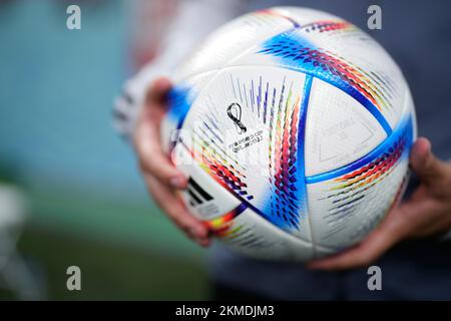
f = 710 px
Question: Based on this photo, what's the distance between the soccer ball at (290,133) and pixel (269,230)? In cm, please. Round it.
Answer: approximately 9 cm

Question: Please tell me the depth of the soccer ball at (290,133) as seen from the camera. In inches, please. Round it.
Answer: approximately 24 in

